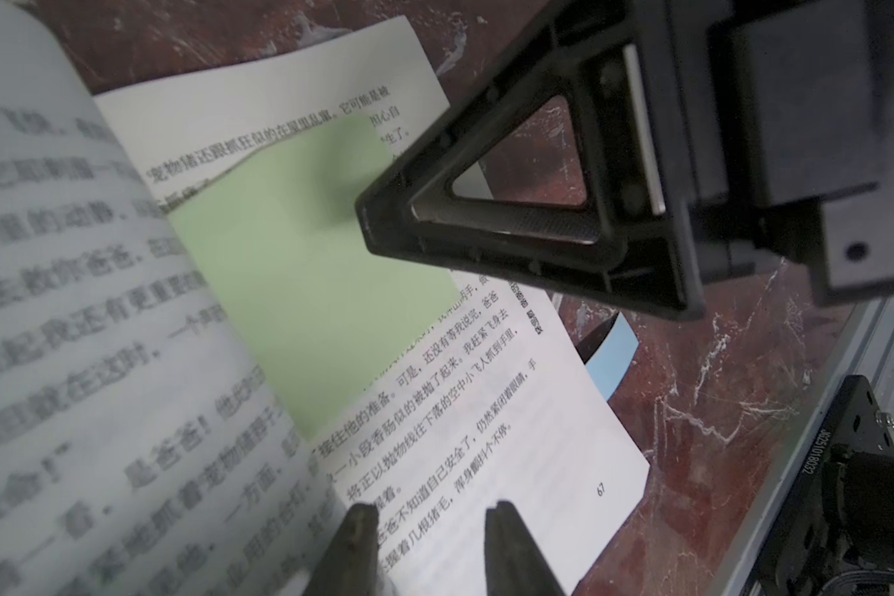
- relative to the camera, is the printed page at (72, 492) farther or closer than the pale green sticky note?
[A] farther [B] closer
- [B] closer
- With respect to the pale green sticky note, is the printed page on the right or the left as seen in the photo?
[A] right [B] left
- [B] left
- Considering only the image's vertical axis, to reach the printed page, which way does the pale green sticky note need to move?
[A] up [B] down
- [B] down
